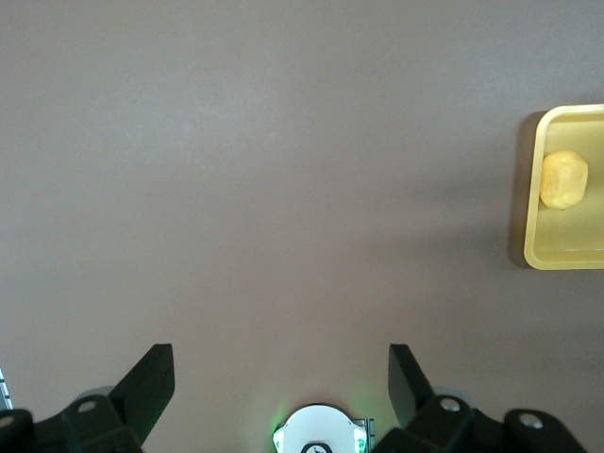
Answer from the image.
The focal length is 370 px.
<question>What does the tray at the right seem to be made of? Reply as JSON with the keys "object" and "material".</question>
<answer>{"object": "tray", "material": "plastic"}</answer>
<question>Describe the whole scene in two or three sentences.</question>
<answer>A mostly bare, greyish surface is seen from above, with a yellow tray at the right edge holding a rounded, pale-yellow object. Two dark gripper fingers reach in from the bottom corners. Between them, at the bottom edge, is a white rounded device with green glowing lights.</answer>
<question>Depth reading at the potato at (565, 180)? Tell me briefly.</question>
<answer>I'd say 55.9 cm.</answer>
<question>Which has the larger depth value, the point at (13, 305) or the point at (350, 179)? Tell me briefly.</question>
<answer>The point at (13, 305) is further.</answer>
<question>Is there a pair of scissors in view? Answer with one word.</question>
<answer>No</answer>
